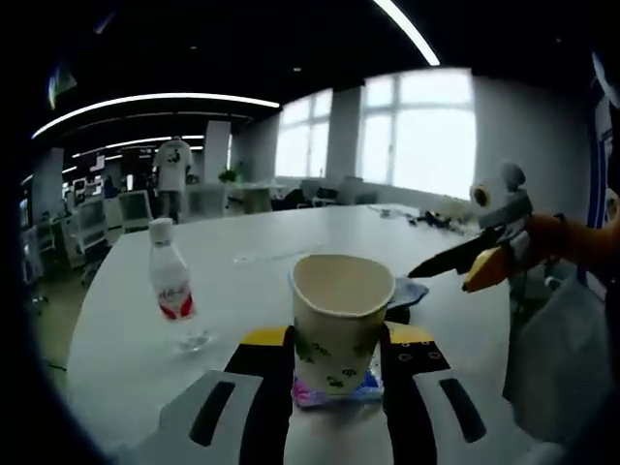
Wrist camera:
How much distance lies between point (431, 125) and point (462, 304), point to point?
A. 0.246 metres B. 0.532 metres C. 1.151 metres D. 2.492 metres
D
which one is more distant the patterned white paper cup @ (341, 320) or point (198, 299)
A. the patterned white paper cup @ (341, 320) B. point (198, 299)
B
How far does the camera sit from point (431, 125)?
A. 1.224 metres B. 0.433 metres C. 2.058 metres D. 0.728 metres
C
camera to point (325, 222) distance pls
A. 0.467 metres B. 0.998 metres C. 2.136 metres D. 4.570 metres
B
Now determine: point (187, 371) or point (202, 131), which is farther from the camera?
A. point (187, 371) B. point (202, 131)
B
